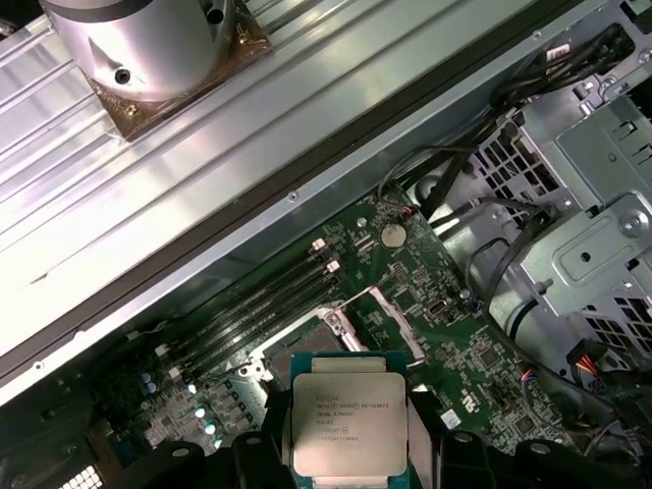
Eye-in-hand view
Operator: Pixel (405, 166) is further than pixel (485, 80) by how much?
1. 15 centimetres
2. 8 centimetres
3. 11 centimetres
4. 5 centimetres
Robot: 1
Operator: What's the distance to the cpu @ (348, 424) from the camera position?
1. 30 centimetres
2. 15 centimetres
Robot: 2
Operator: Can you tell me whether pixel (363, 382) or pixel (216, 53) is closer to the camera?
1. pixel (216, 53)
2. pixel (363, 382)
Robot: 2
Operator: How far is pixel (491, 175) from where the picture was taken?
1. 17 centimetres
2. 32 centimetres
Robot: 2
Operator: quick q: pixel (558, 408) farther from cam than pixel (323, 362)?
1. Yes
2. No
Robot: 1
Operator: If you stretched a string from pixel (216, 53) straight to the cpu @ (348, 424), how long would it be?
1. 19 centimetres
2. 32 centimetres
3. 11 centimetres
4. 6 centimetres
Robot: 2
